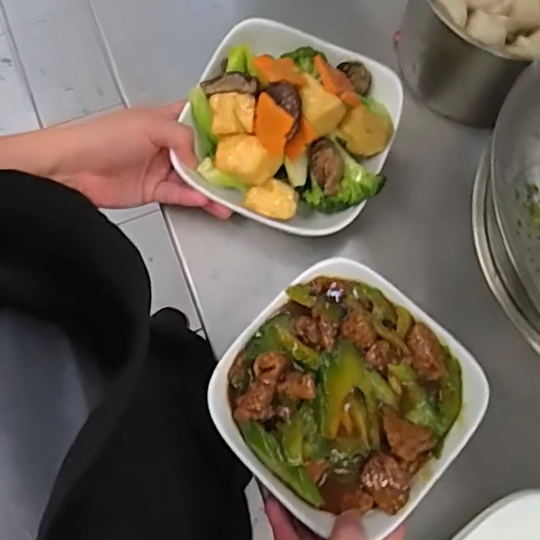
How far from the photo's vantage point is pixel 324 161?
39.9cm

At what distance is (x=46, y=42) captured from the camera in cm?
160.3

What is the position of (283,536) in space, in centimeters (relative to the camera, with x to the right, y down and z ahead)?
(0.9, 16.7, 37.1)

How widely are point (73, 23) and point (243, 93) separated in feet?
4.59

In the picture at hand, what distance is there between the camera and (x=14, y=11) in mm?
1551

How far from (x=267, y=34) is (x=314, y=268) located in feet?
0.62

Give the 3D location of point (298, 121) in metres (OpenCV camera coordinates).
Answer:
(0.019, -0.098, 0.383)

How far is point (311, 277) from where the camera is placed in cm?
40.0

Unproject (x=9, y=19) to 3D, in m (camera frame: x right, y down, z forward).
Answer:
(-0.701, -0.674, 1.560)

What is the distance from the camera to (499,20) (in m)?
0.39

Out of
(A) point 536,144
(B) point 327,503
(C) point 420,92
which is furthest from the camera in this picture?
(C) point 420,92

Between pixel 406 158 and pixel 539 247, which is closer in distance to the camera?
pixel 539 247

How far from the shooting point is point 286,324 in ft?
1.29

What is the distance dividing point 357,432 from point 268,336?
0.09 metres

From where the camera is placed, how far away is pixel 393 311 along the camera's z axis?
396 mm

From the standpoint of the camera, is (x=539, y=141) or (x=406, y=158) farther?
(x=406, y=158)

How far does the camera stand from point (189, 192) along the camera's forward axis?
42.1 centimetres

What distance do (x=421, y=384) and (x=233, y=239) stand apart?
180mm

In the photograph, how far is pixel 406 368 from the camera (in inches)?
15.21

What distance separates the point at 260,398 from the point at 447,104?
0.928ft

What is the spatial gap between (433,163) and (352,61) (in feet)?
0.40

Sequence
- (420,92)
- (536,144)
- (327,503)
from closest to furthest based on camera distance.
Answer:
1. (327,503)
2. (536,144)
3. (420,92)

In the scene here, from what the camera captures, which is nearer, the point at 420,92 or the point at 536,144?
the point at 536,144
